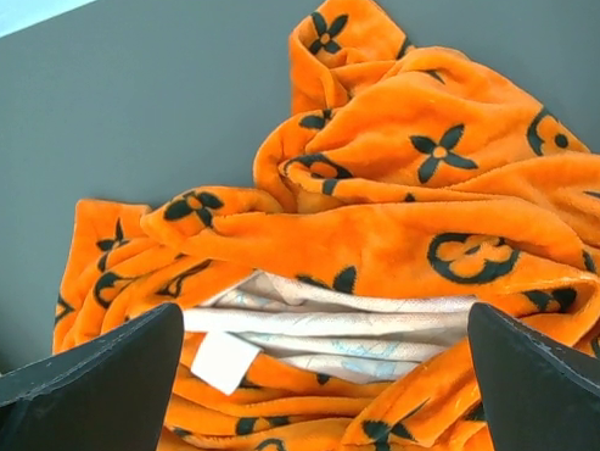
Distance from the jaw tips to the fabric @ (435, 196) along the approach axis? 15.6cm
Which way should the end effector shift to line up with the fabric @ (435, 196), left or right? Right
